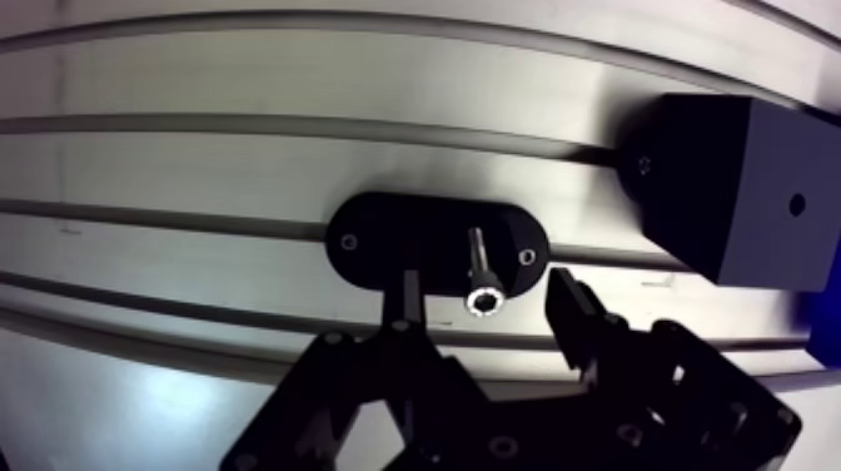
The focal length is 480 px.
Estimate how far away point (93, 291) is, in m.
0.242
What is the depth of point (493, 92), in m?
0.206
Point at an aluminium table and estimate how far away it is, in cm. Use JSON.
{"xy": [188, 163], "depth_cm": 21.7}
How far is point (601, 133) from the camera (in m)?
0.210
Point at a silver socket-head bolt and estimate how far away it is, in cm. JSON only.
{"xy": [479, 266], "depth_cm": 18.6}
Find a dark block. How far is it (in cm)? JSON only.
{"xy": [739, 175], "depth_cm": 14.5}
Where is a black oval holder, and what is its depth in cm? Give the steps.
Position in the image: (374, 238)
Opposite edges: (325, 236), (548, 255)
Apparent size = sqrt((548 - 325)^2 + (255 - 236)^2) = 224 px
Real size: about 10.3 cm
Distance = focal length * real size / apparent size = 480 * 10.3 / 224 = 22.1 cm
